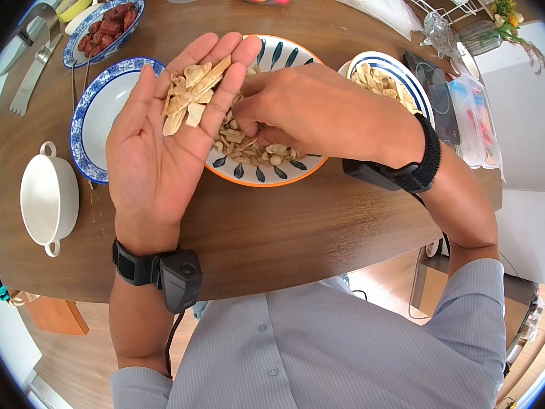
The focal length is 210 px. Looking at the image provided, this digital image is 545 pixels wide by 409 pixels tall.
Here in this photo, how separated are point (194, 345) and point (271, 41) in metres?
0.384

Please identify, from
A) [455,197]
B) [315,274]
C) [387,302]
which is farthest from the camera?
[387,302]

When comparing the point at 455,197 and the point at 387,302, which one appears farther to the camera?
the point at 387,302

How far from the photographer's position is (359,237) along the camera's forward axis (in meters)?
0.286

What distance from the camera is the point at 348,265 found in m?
0.287

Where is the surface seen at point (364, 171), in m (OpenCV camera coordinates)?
(0.088, -0.031, 0.185)

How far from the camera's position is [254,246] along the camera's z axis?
25.2 cm

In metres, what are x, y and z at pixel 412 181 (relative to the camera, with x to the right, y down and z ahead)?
(0.113, -0.019, 0.140)

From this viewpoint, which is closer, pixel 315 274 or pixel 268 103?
pixel 268 103

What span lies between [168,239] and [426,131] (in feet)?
0.785

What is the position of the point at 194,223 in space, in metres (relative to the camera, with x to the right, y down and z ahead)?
(-0.095, 0.023, 0.239)

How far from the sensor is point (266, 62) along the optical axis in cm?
21.5

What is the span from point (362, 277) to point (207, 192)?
136.2 cm

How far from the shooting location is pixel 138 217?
135 millimetres

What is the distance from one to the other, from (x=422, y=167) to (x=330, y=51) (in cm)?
24.5

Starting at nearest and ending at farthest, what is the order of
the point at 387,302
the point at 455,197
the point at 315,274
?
the point at 455,197 < the point at 315,274 < the point at 387,302

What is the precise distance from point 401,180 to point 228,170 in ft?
0.513

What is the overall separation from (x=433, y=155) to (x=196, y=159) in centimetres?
18.7

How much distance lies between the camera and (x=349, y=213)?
279mm

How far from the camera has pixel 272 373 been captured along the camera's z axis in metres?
0.164

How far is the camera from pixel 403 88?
0.250m

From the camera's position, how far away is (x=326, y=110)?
133 mm
